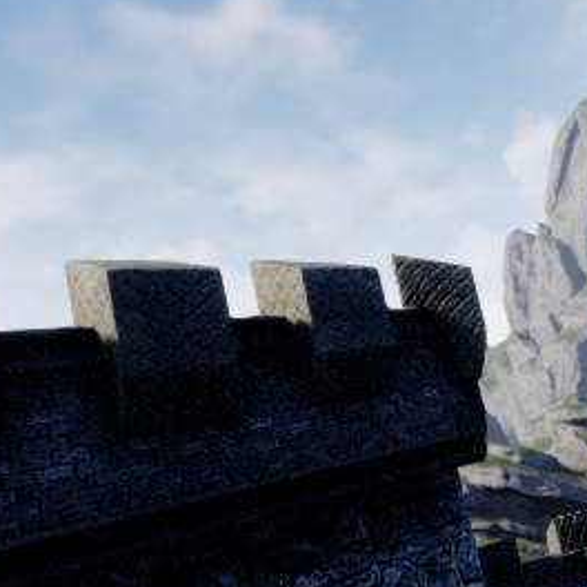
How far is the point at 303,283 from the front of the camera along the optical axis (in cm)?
960

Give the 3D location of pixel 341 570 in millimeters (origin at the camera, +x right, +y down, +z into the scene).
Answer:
(710, 3818, 9634)

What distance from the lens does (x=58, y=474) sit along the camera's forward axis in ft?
25.8

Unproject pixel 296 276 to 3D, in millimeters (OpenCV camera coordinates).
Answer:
(130, -188, 9698)

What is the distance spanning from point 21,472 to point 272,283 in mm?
3971

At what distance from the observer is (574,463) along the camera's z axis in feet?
241

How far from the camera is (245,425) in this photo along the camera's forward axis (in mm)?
9072

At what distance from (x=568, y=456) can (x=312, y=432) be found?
73.5m

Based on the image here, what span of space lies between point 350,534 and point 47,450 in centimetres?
421

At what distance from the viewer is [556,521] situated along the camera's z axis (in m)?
18.8

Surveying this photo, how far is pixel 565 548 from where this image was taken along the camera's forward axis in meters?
18.6

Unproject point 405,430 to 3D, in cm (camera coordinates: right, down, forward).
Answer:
(172, 206, 1035)

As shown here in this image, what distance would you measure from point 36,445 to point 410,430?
16.4 feet

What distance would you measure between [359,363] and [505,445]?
223 feet

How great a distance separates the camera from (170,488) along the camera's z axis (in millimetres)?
8364

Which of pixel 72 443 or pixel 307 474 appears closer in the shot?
pixel 72 443

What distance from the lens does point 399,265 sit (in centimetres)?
1164

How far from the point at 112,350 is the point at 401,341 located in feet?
14.6

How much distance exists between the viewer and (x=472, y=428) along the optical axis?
11061mm
